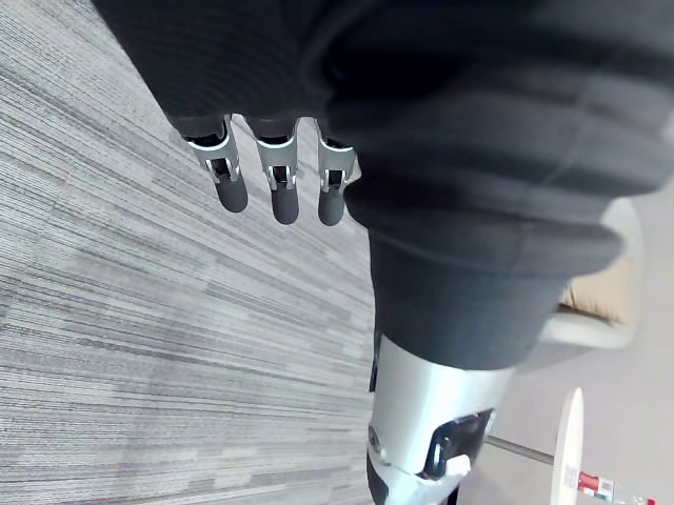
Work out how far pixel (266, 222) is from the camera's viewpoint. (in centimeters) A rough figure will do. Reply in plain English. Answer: The camera sees pixel (266, 222) at a depth of 79cm.
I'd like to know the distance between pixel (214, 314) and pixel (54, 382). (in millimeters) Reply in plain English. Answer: Between pixel (214, 314) and pixel (54, 382), the distance is 278mm.
